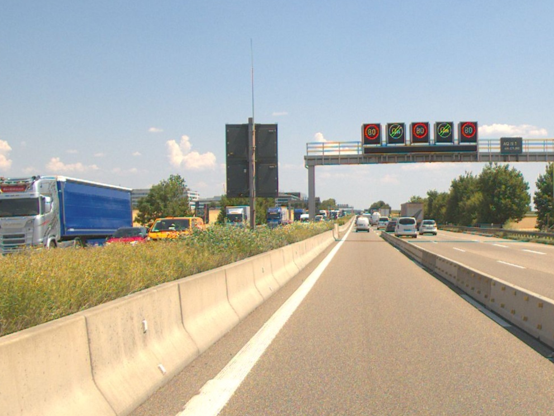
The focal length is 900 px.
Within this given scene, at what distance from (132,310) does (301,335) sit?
14.9 ft

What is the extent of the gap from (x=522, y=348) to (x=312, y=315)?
4.78m

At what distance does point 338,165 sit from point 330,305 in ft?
180

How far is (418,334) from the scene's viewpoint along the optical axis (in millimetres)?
12360

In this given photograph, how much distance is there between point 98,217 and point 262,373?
42457mm

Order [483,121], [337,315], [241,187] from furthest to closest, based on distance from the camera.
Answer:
[483,121]
[241,187]
[337,315]

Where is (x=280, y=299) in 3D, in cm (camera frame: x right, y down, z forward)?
(7, 175, 1819)

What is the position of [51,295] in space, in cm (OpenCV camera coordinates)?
(-176, 66, 733)

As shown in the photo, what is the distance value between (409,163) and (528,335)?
195ft

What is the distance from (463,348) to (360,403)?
3.58 metres

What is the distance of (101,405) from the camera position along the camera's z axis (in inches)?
268

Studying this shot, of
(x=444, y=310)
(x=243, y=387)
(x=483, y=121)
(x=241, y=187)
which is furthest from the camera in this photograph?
(x=483, y=121)

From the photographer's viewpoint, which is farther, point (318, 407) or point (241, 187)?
point (241, 187)

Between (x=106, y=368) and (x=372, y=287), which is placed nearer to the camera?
(x=106, y=368)

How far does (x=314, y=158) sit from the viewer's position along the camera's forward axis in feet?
236

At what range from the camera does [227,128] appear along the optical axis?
105 ft

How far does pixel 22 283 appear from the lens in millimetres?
7308

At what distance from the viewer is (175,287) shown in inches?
401

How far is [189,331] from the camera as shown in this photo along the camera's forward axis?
10.5 metres

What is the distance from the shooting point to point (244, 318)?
14.3 metres

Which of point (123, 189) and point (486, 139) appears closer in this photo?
point (123, 189)

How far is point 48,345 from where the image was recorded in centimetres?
605

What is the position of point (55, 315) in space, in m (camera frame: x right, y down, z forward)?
(-1.60, 0.74, 6.76)
